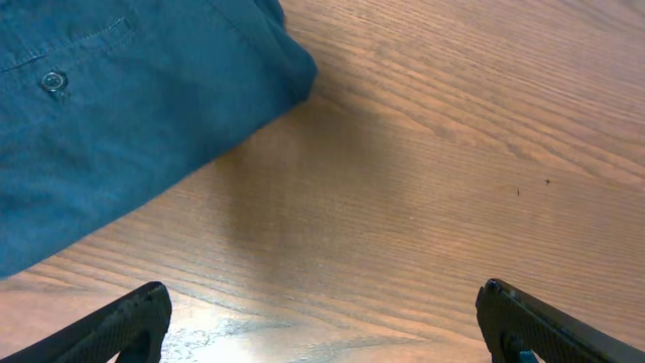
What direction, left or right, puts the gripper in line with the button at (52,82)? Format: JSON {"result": "left"}
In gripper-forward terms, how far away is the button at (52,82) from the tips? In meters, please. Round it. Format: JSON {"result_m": 0.16}
